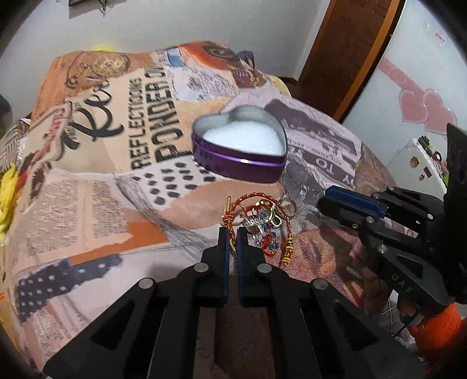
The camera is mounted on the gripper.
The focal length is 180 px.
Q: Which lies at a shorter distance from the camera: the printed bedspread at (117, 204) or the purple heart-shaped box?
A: the printed bedspread
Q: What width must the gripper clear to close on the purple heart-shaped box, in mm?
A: 93 mm
